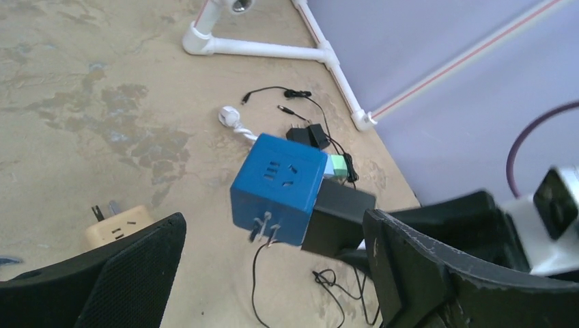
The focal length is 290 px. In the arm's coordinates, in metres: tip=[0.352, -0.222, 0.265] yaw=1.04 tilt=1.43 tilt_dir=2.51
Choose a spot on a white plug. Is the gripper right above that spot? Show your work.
White plug: pixel (230, 117)
Going straight down, the gripper lands at: (154, 285)
Gap right in the image ≈ 0.045 m
Gap up in the image ≈ 0.234 m
Image right, in the arm's axes = (cos(yaw), sin(yaw)) = (cos(1.04), sin(1.04)) = (0.506, 0.862)
Image up, in the arm's axes = (-sin(yaw), cos(yaw)) = (-0.862, 0.506)
Move = gap right · image right + gap up · image up = 0.045 · (0.506, 0.862) + 0.234 · (-0.862, 0.506) = (-0.179, 0.157) m
New position = tip + move = (0.352, -0.222) + (-0.179, 0.157) = (0.173, -0.065) m
Length of the move = √((-0.179)² + 0.157²) = 0.238 m
Lined up (within 0.02 m)? 0.238 ≥ 0.02, so no
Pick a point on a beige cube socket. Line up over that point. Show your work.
Beige cube socket: pixel (129, 221)
Going straight down, the gripper lands at: (154, 285)
Gap right in the image ≈ -0.047 m
Gap up in the image ≈ 0.045 m
Image right, in the arm's axes = (cos(yaw), sin(yaw)) = (cos(1.04), sin(1.04)) = (0.506, 0.862)
Image up, in the arm's axes = (-sin(yaw), cos(yaw)) = (-0.862, 0.506)
Move = gap right · image right + gap up · image up = -0.047 · (0.506, 0.862) + 0.045 · (-0.862, 0.506) = (-0.063, -0.018) m
New position = tip + move = (0.352, -0.222) + (-0.063, -0.018) = (0.289, -0.240) m
Length of the move = √((-0.063)² + (-0.018)²) = 0.066 m
Lined up to begin with (within 0.02 m)? 0.066 ≥ 0.02, so no
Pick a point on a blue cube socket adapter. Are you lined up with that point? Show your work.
Blue cube socket adapter: pixel (276, 184)
Going straight down, the gripper lands at: (154, 285)
Gap right in the image ≈ 0.021 m
Gap up in the image ≈ 0.040 m
Image right, in the arm's axes = (cos(yaw), sin(yaw)) = (cos(1.04), sin(1.04)) = (0.506, 0.862)
Image up, in the arm's axes = (-sin(yaw), cos(yaw)) = (-0.862, 0.506)
Move = gap right · image right + gap up · image up = 0.021 · (0.506, 0.862) + 0.040 · (-0.862, 0.506) = (-0.024, 0.038) m
New position = tip + move = (0.352, -0.222) + (-0.024, 0.038) = (0.328, -0.184) m
Length of the move = √((-0.024)² + 0.038²) = 0.045 m
Lined up (within 0.02 m)? 0.045 ≥ 0.02, so no
